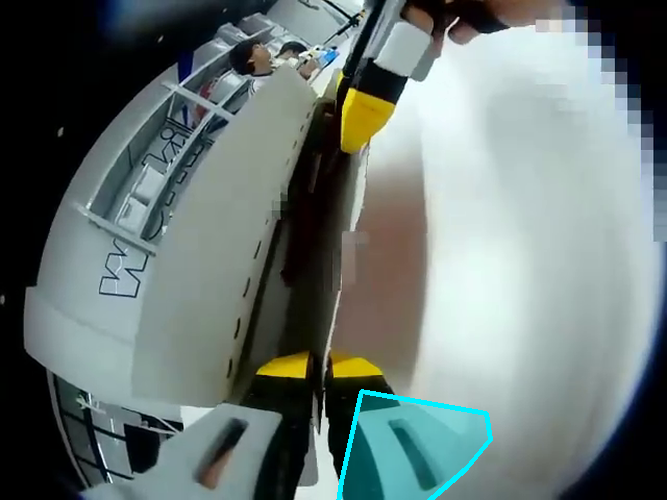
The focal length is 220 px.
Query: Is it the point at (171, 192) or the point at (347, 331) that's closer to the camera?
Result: The point at (347, 331).
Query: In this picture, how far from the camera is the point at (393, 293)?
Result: 163 mm.
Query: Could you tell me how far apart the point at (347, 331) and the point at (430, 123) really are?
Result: 235 mm.
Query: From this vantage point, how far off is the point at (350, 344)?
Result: 172 mm.
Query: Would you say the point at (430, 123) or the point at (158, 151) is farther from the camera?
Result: The point at (158, 151).
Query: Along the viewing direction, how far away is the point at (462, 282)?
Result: 124 mm.
